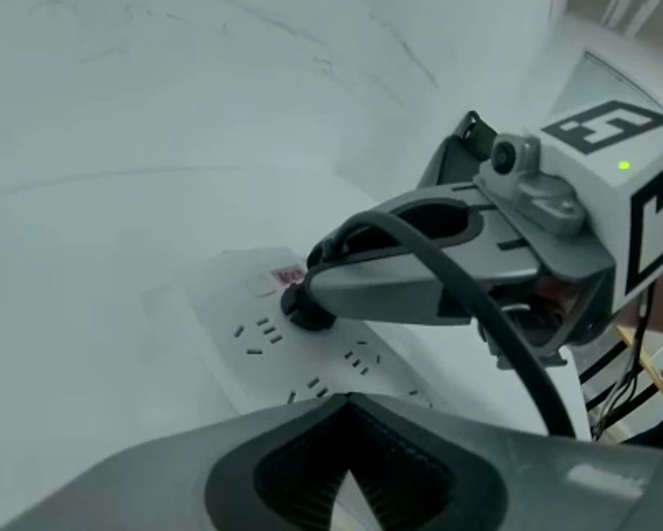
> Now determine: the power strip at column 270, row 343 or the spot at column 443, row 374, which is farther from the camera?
the spot at column 443, row 374
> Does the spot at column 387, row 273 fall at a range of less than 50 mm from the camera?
no
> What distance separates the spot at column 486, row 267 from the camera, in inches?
3.4 in
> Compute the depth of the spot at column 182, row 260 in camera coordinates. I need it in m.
0.183 m
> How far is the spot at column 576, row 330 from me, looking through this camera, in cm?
7.8 cm
